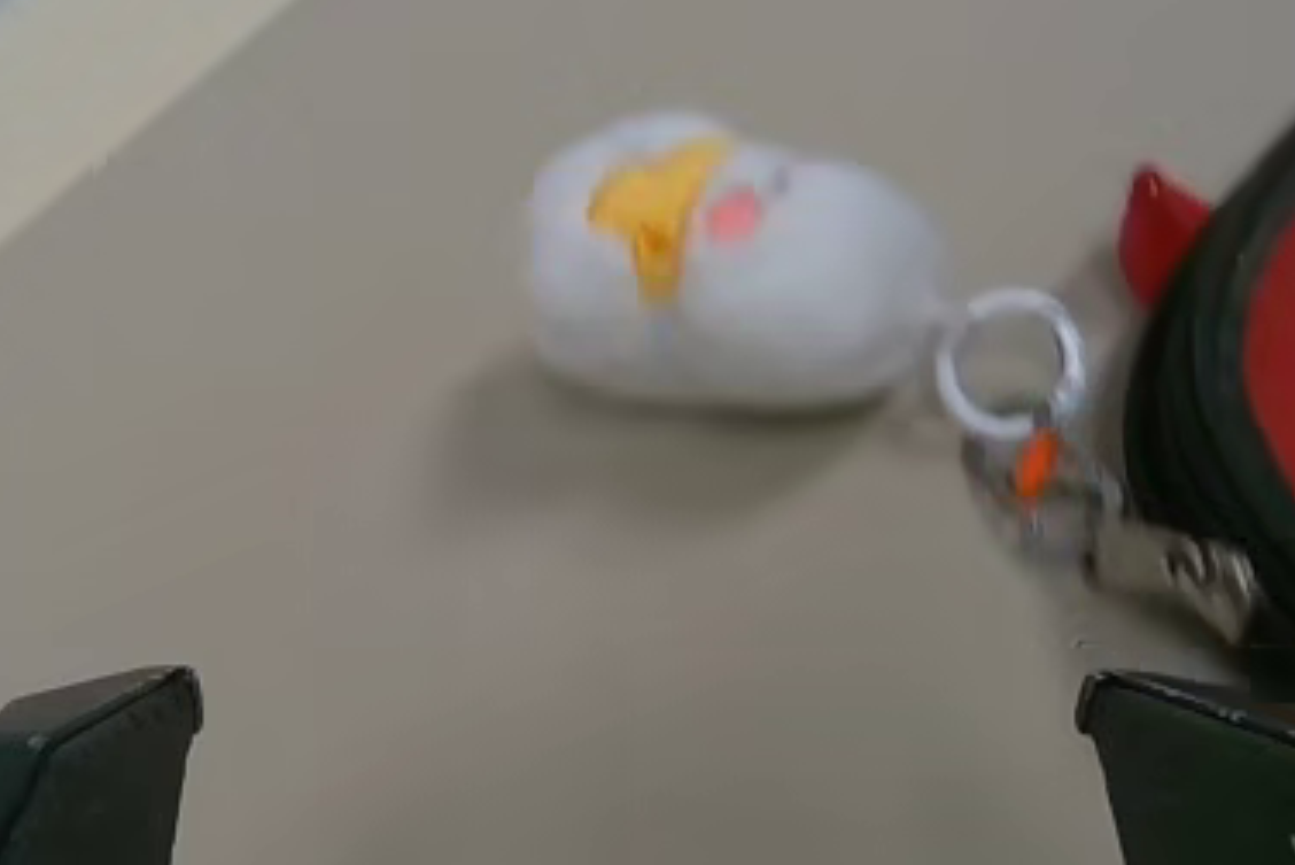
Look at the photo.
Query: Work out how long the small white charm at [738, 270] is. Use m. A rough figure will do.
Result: 0.06 meters
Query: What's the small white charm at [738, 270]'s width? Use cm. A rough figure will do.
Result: 4 centimeters
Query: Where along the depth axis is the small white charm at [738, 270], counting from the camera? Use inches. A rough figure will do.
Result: 7 inches
